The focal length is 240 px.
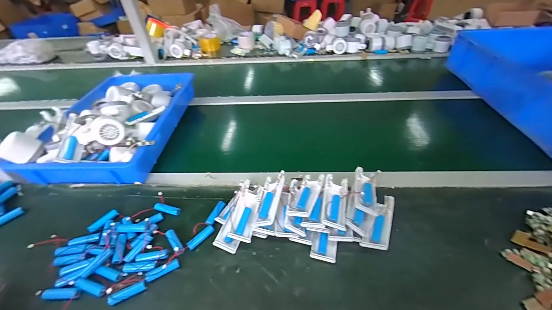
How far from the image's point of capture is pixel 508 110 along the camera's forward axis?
1.918ft

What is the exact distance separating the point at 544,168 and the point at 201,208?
732 millimetres

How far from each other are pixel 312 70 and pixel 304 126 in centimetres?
33.6

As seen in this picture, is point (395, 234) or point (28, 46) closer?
point (395, 234)

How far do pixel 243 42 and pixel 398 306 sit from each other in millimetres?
1122

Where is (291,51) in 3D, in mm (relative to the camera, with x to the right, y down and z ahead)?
(65, -431, 998)

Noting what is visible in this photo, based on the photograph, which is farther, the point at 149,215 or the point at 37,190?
the point at 37,190

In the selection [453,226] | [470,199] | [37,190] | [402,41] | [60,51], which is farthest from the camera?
[60,51]

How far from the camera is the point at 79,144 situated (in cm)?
49.5

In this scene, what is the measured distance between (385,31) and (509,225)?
88.0 centimetres

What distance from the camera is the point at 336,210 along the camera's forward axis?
40.1cm

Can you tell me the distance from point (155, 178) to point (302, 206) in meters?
0.346

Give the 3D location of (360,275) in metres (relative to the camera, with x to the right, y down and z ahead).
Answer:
(0.131, 0.189, 0.375)

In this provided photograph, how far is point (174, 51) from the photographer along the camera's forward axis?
1049 mm

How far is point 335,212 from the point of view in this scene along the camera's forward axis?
0.397 metres

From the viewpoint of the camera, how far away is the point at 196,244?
41.5 cm

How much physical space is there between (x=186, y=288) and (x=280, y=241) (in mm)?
164

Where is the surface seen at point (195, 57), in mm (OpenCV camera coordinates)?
(-351, -424, 1048)

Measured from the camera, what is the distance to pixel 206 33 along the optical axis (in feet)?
3.705

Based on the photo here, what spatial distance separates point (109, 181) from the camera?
50.4cm

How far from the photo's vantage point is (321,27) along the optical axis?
3.590 feet

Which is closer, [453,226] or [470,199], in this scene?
[453,226]

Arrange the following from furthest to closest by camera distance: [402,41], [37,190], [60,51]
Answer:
[60,51], [402,41], [37,190]
